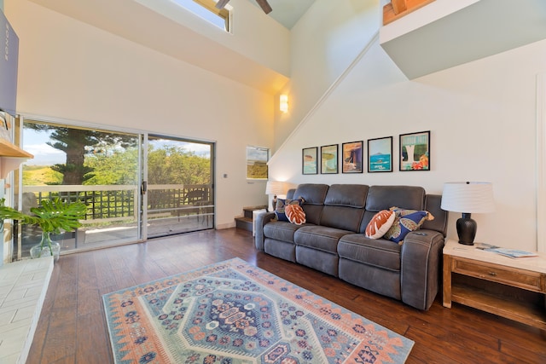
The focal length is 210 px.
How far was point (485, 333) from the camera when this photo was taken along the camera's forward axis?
1515 mm

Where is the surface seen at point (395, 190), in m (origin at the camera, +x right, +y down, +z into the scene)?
(1.53, 0.11, 2.60)

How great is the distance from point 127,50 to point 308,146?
11.8 ft

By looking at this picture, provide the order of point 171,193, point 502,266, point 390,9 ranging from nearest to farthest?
point 502,266 < point 390,9 < point 171,193

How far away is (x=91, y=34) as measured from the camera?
3311 millimetres

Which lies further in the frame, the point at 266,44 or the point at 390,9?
the point at 266,44

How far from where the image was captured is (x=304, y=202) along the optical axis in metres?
3.44

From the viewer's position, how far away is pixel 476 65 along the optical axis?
89.0 inches

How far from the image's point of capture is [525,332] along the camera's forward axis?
59.9 inches

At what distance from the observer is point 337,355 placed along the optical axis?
130 cm

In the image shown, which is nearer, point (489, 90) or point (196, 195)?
point (489, 90)

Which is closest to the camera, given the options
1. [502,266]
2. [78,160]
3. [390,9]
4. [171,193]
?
[502,266]

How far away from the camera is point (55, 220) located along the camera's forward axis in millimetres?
2453

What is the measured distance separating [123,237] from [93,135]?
179 centimetres

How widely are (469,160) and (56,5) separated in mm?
5754

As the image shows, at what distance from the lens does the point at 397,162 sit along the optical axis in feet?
9.37

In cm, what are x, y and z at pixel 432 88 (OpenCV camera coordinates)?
(196, -116, 257)

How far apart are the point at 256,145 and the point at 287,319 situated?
4439mm

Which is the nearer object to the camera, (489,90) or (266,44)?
(489,90)

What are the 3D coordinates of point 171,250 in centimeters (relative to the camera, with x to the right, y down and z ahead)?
(-160, 108, 331)

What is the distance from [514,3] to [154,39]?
15.2ft

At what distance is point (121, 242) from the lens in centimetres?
361

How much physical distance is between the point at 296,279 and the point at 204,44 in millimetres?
4392
